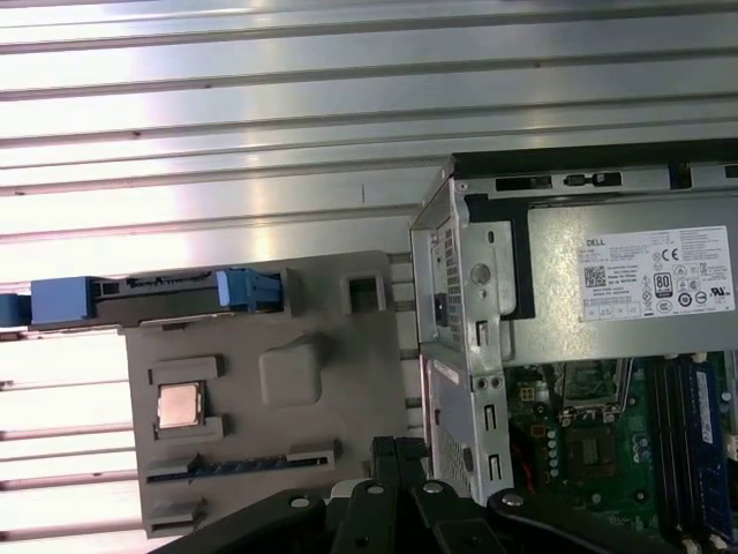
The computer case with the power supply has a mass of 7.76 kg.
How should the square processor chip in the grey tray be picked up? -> Gently, by its edges.
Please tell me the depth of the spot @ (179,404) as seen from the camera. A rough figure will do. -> Roughly 36 centimeters
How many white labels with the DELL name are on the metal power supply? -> There is one white DELL label on the power supply.
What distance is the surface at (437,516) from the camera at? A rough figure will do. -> Roughly 10 centimeters
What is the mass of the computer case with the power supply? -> The computer case with the power supply has a mass of 7.76 kg.
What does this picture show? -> An open desktop computer case with a green circuit board sits beside a grey tray of computer parts on a ridged metal surface, with a black gripper at the bottom.
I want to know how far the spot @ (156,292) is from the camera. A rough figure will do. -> Roughly 22 centimeters
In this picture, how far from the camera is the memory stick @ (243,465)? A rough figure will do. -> Roughly 35 centimeters
